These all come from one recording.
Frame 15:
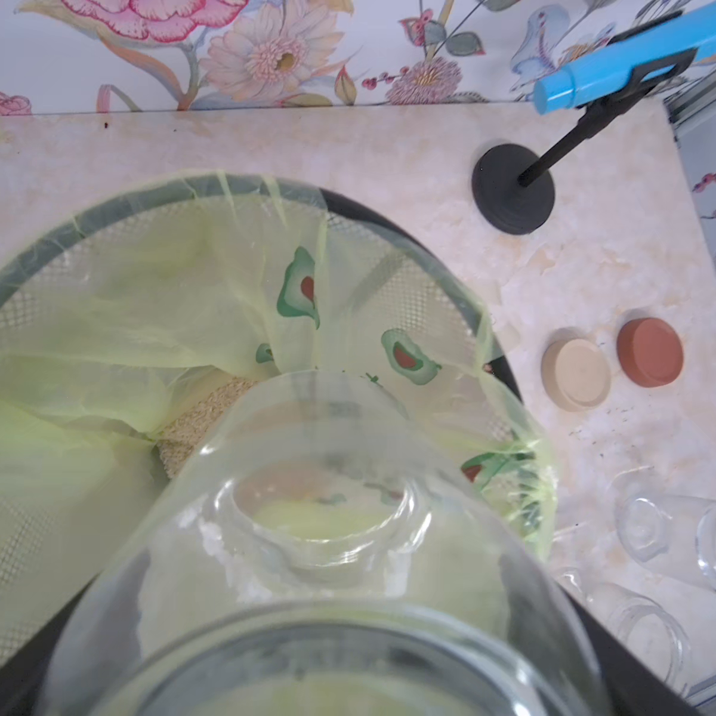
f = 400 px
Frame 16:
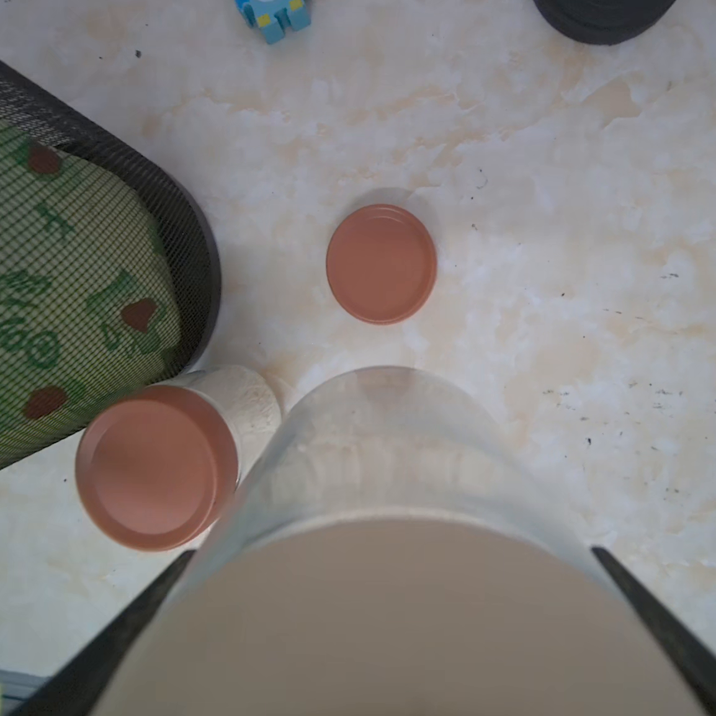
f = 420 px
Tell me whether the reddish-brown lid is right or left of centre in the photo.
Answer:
left
